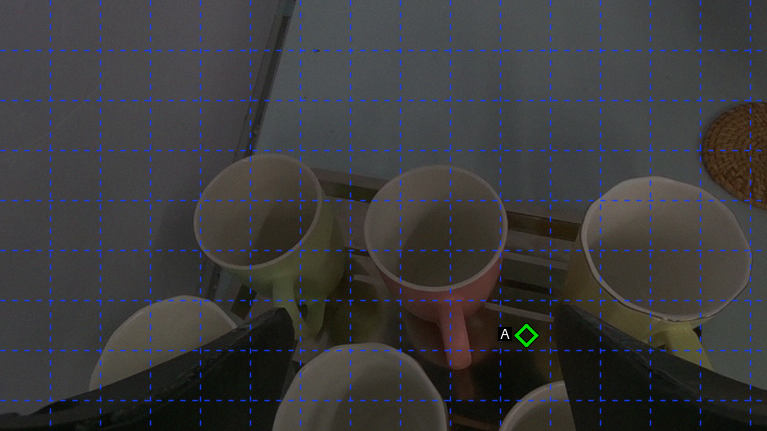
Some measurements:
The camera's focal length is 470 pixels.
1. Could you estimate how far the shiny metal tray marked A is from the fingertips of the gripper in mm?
~206 mm
